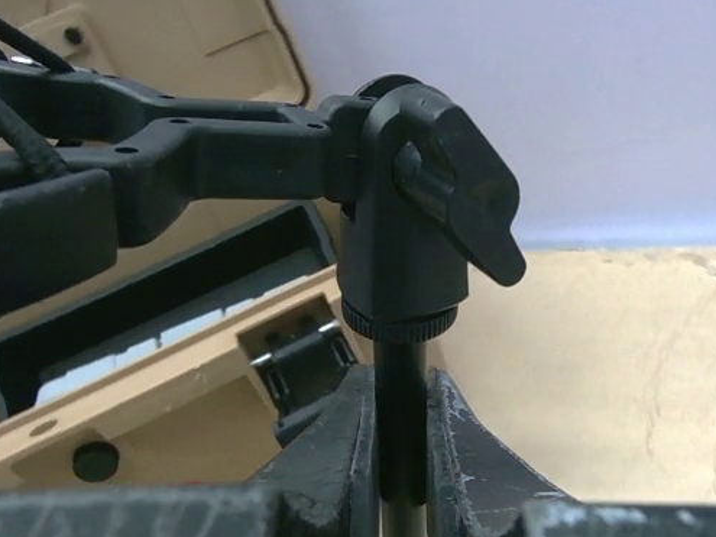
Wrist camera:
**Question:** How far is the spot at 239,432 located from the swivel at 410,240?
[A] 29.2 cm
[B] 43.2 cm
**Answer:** A

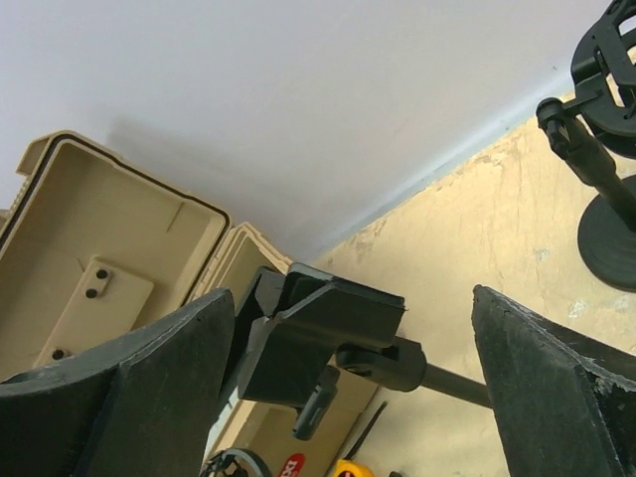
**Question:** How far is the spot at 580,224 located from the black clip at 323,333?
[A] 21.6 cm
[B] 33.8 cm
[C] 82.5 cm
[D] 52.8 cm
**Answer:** B

